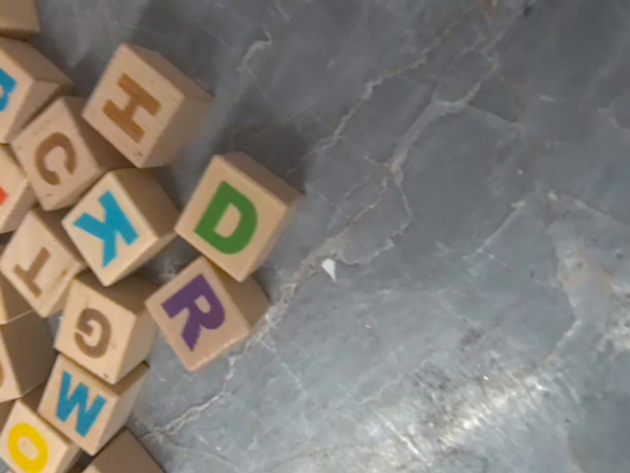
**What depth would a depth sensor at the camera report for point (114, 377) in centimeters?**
19.3 cm

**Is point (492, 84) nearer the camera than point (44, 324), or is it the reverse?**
Point (492, 84)

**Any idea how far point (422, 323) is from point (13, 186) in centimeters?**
15.9 cm

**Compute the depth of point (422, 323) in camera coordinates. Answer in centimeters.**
20.1 cm

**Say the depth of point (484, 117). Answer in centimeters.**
18.7 cm

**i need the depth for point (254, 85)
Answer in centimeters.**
19.7 cm

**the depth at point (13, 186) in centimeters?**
18.9 cm

